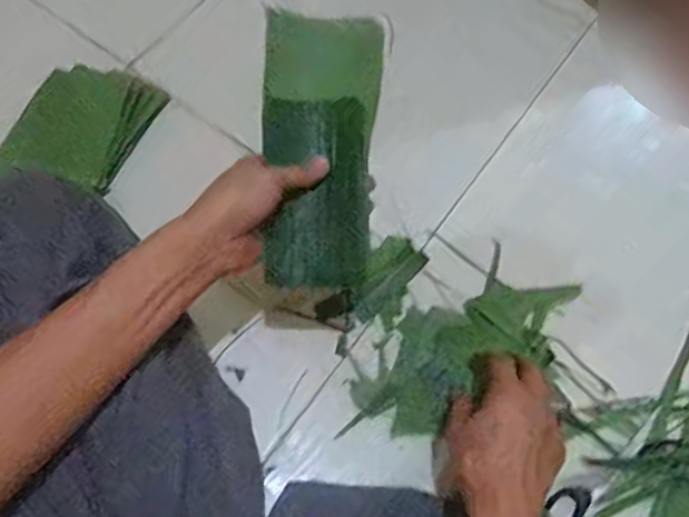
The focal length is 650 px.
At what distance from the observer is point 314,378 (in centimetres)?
60.3

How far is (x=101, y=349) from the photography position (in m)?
0.40

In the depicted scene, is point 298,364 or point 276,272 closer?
point 276,272

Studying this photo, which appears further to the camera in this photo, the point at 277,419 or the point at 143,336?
the point at 277,419

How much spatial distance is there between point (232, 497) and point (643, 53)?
25.47 inches

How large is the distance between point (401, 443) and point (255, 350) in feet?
0.51

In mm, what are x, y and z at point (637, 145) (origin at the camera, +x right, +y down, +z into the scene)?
(321, -125, 732)

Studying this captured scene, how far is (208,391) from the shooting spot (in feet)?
1.63

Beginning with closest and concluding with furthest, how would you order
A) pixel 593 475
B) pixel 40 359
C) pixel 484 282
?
pixel 40 359 → pixel 593 475 → pixel 484 282

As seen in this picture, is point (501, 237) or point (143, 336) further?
point (501, 237)

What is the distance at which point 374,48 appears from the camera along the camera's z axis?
49.5cm

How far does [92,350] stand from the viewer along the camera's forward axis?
1.314 ft

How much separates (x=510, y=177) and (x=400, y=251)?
154mm

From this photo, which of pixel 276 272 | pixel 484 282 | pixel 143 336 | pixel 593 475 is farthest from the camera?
pixel 484 282

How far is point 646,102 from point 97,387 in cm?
65.6

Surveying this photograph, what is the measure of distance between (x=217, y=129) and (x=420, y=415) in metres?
0.35

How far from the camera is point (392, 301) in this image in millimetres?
631

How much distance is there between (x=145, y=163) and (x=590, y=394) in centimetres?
48.9

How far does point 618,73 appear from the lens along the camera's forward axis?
754 millimetres

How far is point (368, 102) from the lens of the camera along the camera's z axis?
0.50 metres

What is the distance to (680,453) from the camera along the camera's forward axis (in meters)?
0.60

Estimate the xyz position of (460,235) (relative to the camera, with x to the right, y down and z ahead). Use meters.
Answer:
(0.118, -0.024, 0.675)

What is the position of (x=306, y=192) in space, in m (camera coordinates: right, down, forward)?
(-0.029, -0.051, 0.498)
